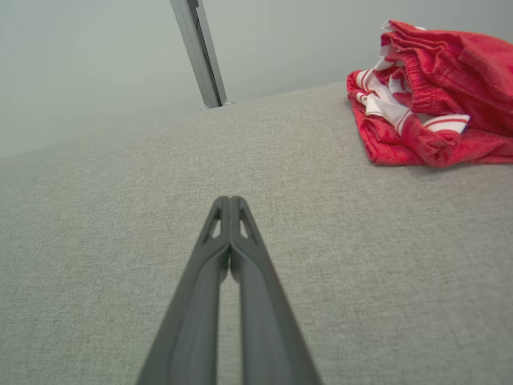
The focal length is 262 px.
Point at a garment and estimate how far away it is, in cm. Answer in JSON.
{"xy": [469, 101], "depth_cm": 19.5}
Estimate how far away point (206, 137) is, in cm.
33.9
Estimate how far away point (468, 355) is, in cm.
12.7
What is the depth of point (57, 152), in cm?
44.0
